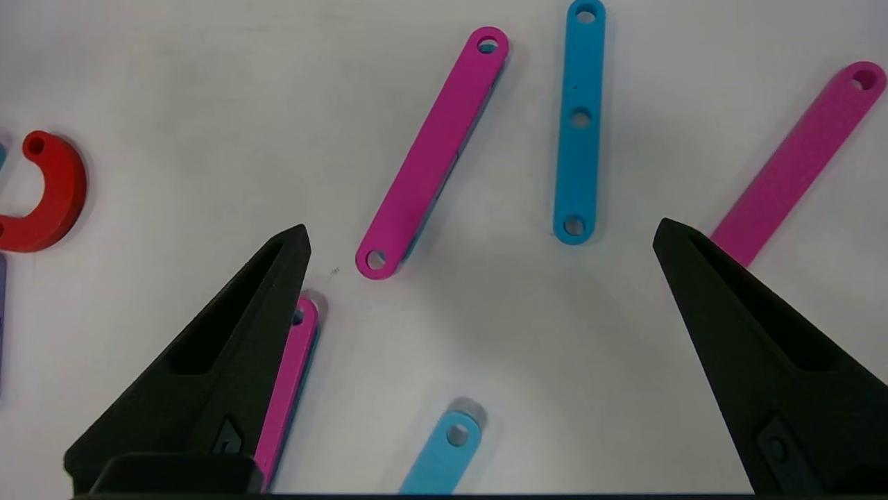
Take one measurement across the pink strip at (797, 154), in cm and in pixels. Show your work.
Real span ≈ 1.9 cm
Endpoints: (782, 143), (819, 172)
Apparent span = √((819 − 782)² + (172 − 143)²) = 47 px
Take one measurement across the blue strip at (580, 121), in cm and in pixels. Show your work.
Real span ≈ 1.8 cm
Endpoints: (559, 120), (600, 123)
Apparent span = √((600 − 559)² + (123 − 120)²) = 41 px
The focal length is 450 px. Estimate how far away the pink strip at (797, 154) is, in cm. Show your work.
Distance = focal length × real span / apparent span = 450 × 1.9 / 47 = 18.2 cm
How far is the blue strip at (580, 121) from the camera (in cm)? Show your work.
Distance = focal length × real span / apparent span = 450 × 1.8 / 41 = 19.8 cm
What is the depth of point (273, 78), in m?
0.236
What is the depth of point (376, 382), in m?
0.212
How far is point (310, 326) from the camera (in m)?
0.207
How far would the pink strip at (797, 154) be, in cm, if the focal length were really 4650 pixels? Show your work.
Distance = focal length × real span / apparent span = 4650 × 1.9 / 47 = 188.0 cm
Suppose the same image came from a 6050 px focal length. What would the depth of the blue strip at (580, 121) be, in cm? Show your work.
Distance = focal length × real span / apparent span = 6050 × 1.8 / 41 = 265.6 cm
